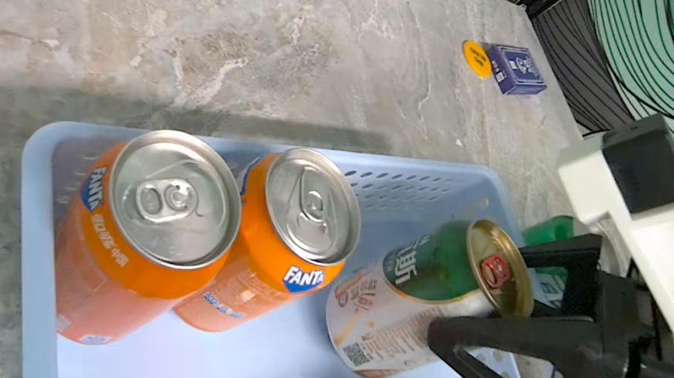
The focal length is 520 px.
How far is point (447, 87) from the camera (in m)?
0.593
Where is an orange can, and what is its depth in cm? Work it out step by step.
Pixel: (151, 221)
Edge pixels: (91, 169), (176, 301)
Span in the image = √((176 - 91)² + (301 - 169)²) = 157 px
Real span ≈ 5.7 cm
Depth = focal length × real span / span in the image = 520 × 5.7 / 157 = 18.9 cm
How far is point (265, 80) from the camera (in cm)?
42.6
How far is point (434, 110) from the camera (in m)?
0.556
